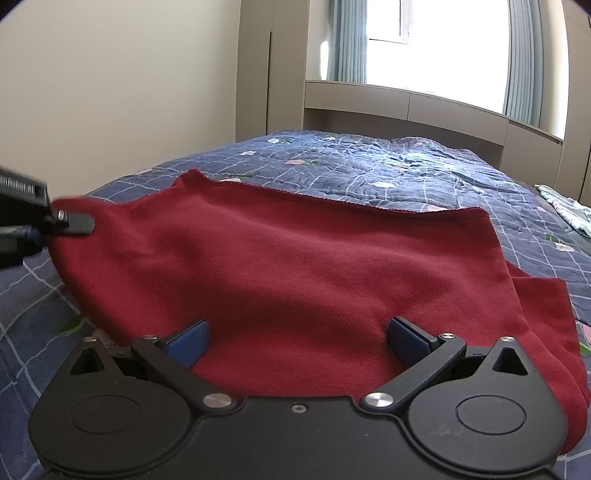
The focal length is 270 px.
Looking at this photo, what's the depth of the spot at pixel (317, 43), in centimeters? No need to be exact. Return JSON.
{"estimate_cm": 160}
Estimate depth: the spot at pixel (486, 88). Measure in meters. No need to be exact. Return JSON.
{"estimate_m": 1.52}
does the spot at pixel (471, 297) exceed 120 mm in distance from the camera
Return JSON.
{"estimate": true}
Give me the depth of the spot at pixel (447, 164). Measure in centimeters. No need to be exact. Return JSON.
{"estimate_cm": 78}
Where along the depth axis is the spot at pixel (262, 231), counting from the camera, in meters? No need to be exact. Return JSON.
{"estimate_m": 0.22}
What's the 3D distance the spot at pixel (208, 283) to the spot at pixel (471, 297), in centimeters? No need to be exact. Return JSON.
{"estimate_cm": 18}
